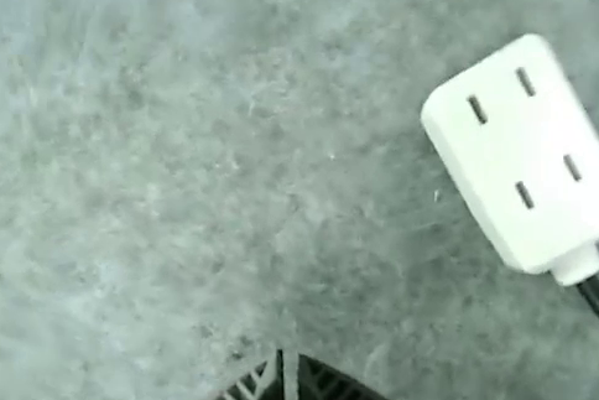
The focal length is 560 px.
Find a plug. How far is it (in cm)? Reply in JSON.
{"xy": [509, 128], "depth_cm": 11.7}
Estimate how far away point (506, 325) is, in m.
0.132
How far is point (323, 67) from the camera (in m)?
0.139
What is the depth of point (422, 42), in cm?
13.7
